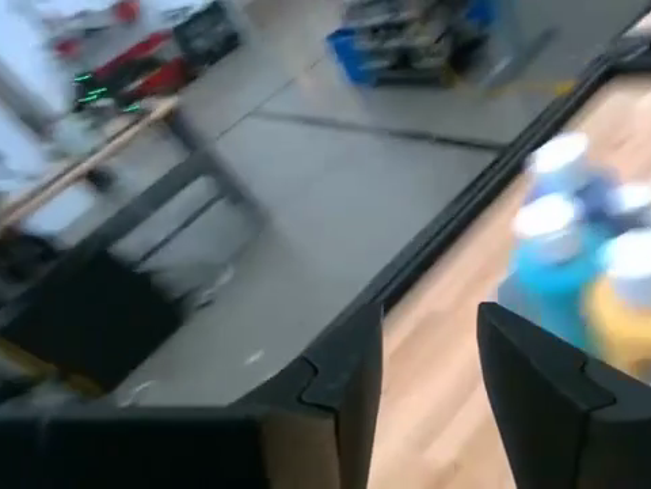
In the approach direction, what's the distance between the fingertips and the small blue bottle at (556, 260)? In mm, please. 105 mm along the approach axis.
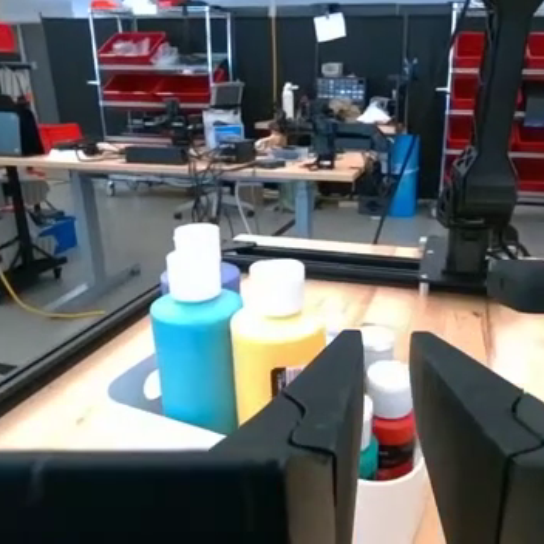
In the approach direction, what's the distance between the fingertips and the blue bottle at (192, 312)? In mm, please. 139 mm along the approach axis.
